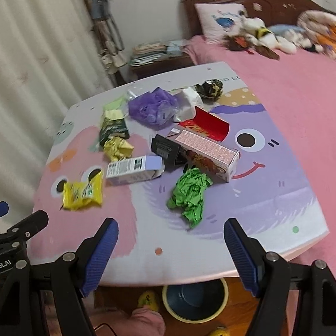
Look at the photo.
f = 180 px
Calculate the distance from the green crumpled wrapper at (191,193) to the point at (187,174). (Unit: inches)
Approx. 1.5 inches
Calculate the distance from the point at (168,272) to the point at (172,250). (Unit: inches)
Approx. 1.6 inches
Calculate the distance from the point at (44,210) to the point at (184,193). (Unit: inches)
Approx. 14.7 inches
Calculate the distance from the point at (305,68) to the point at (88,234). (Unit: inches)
Approx. 52.9 inches
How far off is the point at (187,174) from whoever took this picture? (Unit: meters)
Approx. 0.334 meters
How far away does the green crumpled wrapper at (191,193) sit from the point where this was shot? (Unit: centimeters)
Approx. 31.1 centimeters
